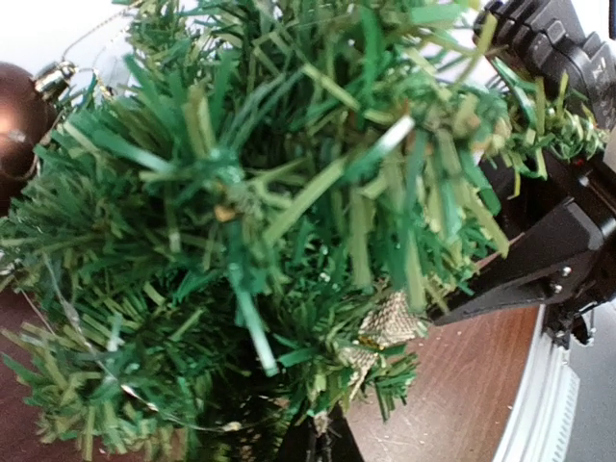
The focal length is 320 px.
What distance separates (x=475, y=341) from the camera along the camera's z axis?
35.8 centimetres

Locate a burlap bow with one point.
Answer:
(385, 328)

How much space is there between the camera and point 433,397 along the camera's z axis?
0.969ft

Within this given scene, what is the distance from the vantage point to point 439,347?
0.335m

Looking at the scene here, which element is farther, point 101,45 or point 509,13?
point 101,45

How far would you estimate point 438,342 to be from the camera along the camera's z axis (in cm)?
34.0

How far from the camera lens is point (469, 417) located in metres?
0.289

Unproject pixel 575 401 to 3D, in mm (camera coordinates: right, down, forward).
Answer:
(393, 245, 343)

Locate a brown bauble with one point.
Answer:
(17, 115)

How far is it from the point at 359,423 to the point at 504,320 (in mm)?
269

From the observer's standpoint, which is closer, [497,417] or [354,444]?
[354,444]

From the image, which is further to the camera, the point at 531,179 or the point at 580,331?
the point at 580,331

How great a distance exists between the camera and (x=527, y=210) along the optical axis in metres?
0.143

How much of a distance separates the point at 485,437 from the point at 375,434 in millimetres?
140

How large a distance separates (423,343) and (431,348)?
1.3cm

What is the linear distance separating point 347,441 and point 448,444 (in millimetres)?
283

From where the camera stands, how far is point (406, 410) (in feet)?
0.912

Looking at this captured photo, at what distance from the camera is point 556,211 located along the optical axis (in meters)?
0.104

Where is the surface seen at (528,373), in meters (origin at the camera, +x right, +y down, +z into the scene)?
(0.287, 0.180, 0.350)
